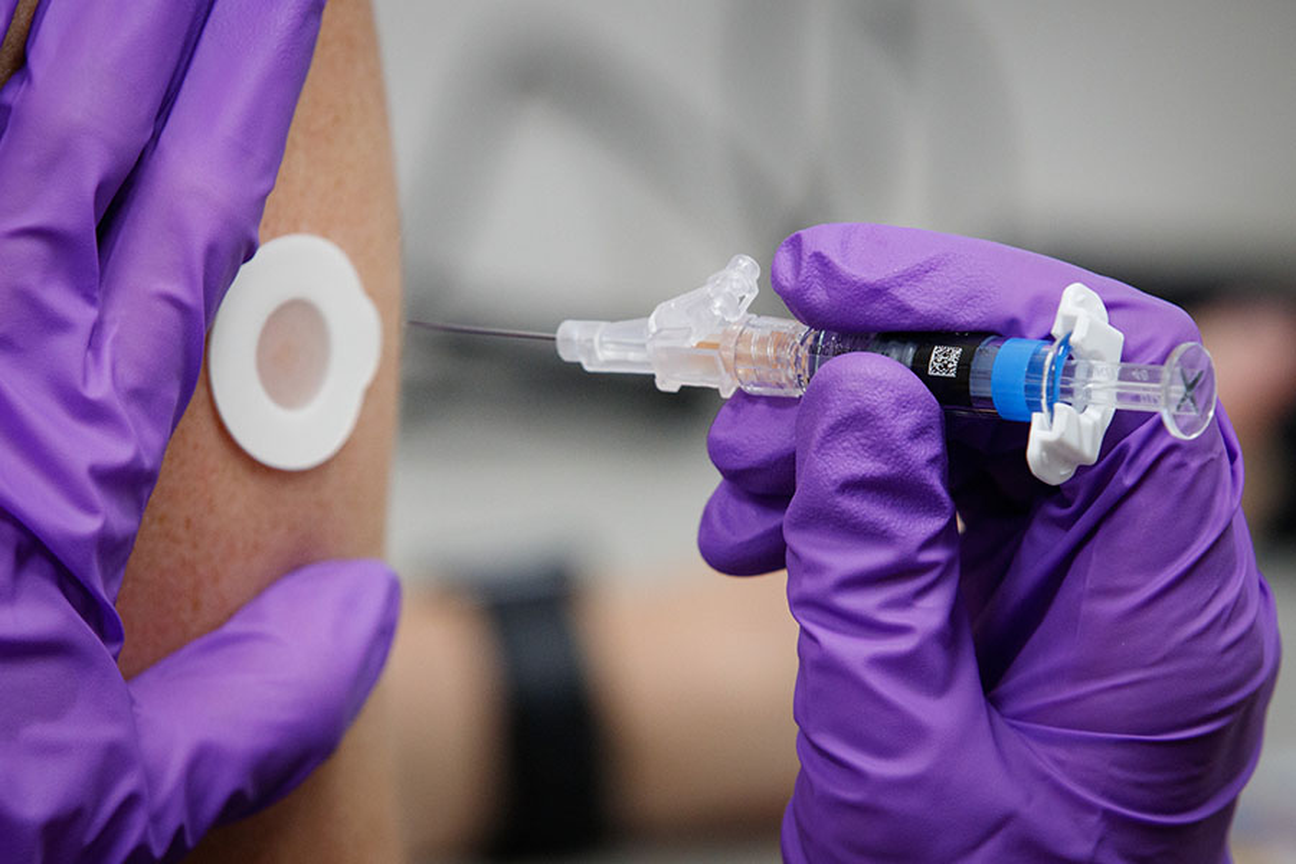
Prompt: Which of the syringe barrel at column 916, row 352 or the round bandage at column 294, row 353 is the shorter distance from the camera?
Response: the syringe barrel

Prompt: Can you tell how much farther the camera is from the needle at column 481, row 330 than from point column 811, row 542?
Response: 3.4 centimeters

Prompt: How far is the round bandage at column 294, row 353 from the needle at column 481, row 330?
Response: 3.6 centimeters

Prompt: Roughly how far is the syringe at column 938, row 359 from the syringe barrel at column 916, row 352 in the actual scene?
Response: 0.5 centimeters

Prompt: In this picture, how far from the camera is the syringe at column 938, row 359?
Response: 22.0 centimeters

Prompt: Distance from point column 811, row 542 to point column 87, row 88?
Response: 13.3 centimeters

